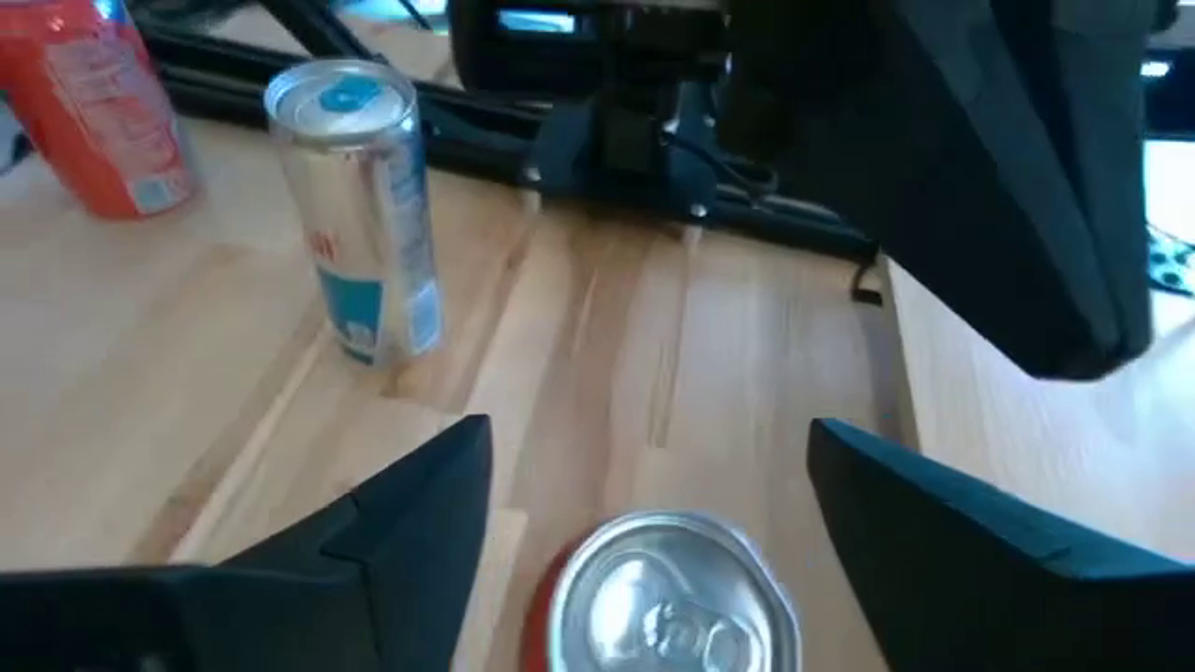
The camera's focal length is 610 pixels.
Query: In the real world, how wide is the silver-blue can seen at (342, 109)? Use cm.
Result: 4.8 centimetres
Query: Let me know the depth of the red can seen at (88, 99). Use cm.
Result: 28.8 centimetres
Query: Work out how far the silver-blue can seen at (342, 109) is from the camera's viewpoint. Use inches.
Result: 8.5 inches
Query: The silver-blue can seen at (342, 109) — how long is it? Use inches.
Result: 5.4 inches
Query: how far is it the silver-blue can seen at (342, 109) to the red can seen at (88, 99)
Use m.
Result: 0.175 metres
